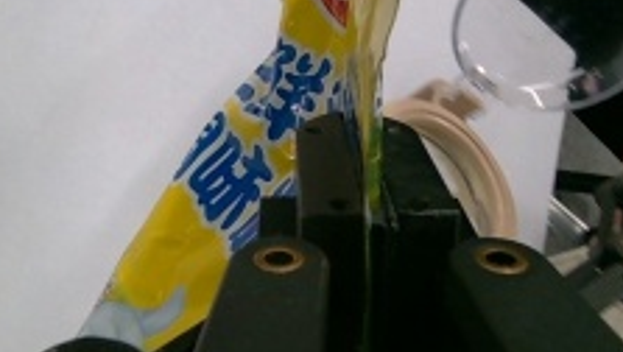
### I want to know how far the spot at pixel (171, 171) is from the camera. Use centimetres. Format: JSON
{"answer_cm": 28.6}

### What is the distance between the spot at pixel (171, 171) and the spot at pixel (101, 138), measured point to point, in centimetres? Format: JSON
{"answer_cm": 3.5}

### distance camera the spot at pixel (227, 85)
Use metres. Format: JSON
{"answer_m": 0.325}

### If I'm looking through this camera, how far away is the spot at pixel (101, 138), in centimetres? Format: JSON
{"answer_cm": 27.3}

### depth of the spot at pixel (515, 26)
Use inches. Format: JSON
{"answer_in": 9.8}

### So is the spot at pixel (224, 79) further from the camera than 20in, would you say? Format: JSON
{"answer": false}

